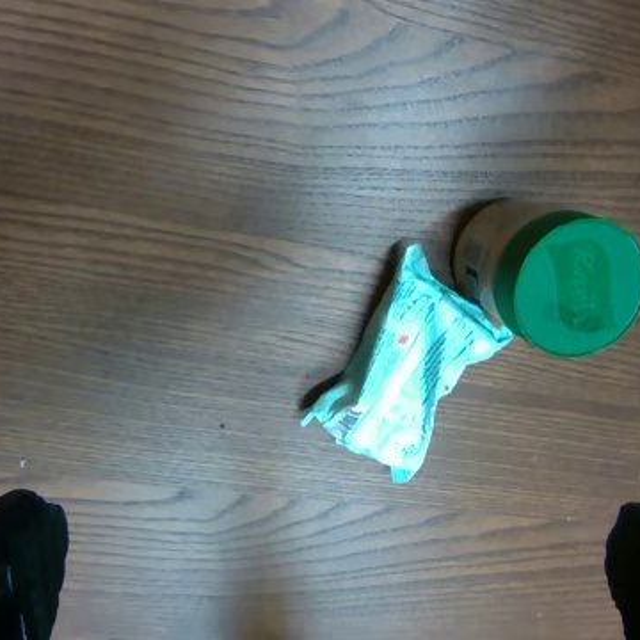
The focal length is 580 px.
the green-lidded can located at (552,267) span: 9 cm.
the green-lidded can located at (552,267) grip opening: 6 cm.
